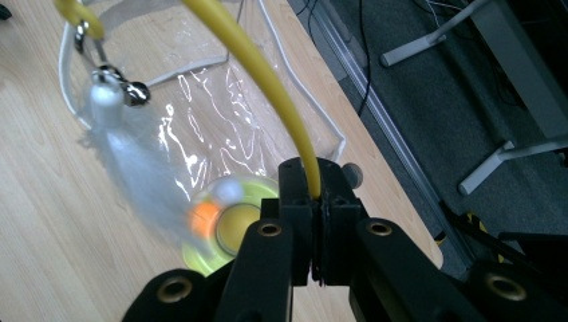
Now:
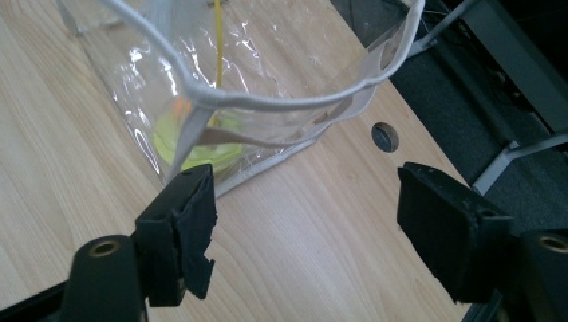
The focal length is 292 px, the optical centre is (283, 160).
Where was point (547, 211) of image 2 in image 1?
[531, 209]
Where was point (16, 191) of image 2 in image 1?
[76, 227]
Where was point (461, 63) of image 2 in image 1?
[468, 60]
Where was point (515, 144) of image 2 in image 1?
[509, 144]
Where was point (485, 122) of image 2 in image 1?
[484, 122]
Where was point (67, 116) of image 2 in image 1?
[106, 170]
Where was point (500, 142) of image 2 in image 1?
[496, 142]
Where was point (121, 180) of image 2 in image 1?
[144, 217]
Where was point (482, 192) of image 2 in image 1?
[469, 190]
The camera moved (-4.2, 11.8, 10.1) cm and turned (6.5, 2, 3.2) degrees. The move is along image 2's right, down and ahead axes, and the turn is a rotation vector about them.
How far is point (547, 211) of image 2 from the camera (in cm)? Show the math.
In image 1: (531, 209)
Lens distortion: small
With the camera's turn undone = (531, 209) rotated by (-6.5, -2, -3.2) degrees = (523, 228)
Disparity in x = 523 - 547 = -24 px
Pixels from centre = 523 - 283 = 240 px
Depth = (focal length × move right - pixels from centre × move ahead) / disparity = (292 × (-4.2) - 240 × 10.1) / (-24) = (-1226.4 - 2424) / (-24) = -3650.4 / (-24) = 152.1 cm
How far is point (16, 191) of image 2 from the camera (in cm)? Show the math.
In image 1: (76, 227)
Lens distortion: small
With the camera's turn undone = (76, 227) rotated by (-6.5, -2, -3.2) degrees = (58, 278)
Disparity in y = 278 - 191 = 87 px
Pixels from centre = 278 - 160 = 118 px
Depth = (focal length × move down - pixels from centre × move ahead) / disparity = (292 × 11.8 - 118 × 10.1) / 87 = (3445.6 - 1191.8) / 87 = 2253.8 / 87 = 25.9 cm
